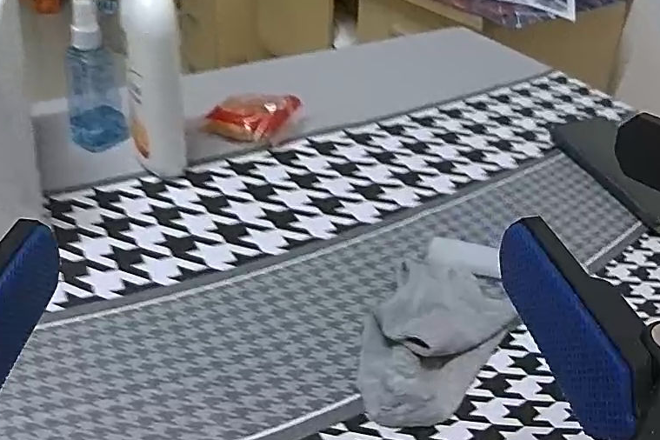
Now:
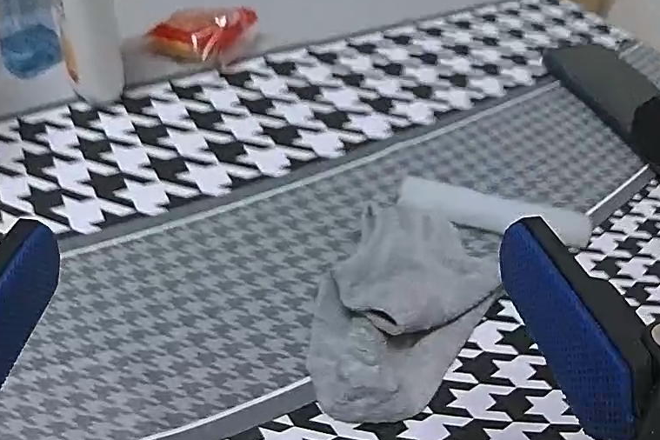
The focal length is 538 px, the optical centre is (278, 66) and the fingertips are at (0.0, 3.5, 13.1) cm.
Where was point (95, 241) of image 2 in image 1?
[174, 291]
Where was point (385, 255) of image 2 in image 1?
[419, 298]
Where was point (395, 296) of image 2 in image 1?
[427, 328]
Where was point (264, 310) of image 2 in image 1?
[320, 343]
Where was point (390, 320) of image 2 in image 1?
[424, 345]
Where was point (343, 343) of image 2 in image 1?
[387, 362]
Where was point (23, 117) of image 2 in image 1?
[98, 187]
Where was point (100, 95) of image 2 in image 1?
[166, 170]
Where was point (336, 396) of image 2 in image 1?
[382, 405]
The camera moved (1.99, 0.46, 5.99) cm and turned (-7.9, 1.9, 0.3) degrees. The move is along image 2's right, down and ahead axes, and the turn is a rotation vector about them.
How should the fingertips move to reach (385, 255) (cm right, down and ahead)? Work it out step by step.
Same point in image 1: (419, 298)
Lens distortion: too large to triangulate
Estimated depth: about 21.3 cm
Right of the camera: about 4.5 cm
Down from the camera: about 7.9 cm
Offset = (right, down, depth) - fingertips = (4.5, 7.9, 21.3) - (0.0, 3.5, 13.1) = (4.5, 4.4, 8.2) cm
Is that point where the fingertips would close? no
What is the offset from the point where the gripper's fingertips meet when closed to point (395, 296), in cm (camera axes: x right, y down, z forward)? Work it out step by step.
Same point in image 1: (427, 328)
Lens distortion: too large to triangulate
Estimated depth: about 19.3 cm
Right of the camera: about 4.6 cm
Down from the camera: about 9.0 cm
Offset = (right, down, depth) - fingertips = (4.6, 9.0, 19.3) - (0.0, 3.5, 13.1) = (4.6, 5.5, 6.2) cm
Is that point where the fingertips would close? no
